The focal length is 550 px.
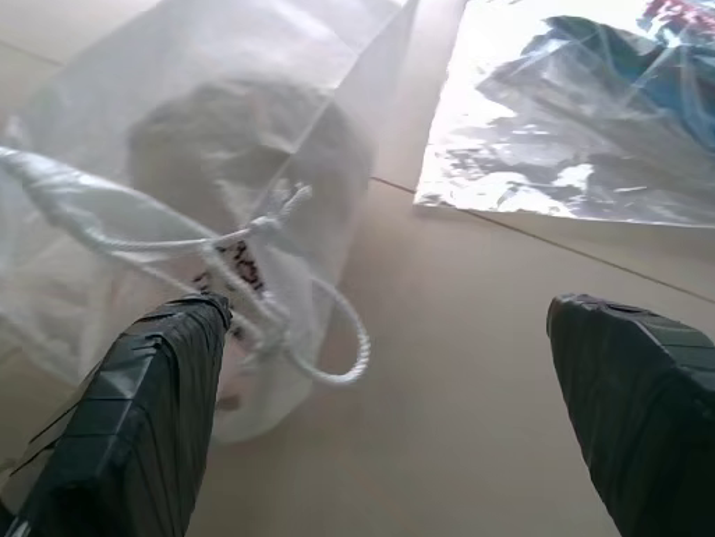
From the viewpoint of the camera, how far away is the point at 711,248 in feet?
0.835

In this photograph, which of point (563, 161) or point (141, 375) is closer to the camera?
point (141, 375)

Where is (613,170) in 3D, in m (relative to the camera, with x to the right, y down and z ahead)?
(0.132, -0.050, 0.288)

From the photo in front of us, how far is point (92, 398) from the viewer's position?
6.0 centimetres

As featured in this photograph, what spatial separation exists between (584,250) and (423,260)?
0.245 feet

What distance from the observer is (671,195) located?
276 mm

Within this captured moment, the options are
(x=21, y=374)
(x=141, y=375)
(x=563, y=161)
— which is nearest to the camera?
(x=141, y=375)

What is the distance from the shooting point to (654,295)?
239 mm

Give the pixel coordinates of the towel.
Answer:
[239,152]

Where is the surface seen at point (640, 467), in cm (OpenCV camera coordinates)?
(3.7, 2.6, 7.3)

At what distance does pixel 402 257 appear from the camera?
0.851 feet

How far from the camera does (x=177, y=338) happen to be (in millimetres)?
75

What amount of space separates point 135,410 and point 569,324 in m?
0.071

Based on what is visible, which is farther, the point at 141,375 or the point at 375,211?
the point at 375,211

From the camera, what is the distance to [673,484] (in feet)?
0.220

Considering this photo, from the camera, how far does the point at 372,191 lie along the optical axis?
28.8 centimetres

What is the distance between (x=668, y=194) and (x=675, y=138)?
41 millimetres

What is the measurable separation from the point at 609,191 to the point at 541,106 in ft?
0.226
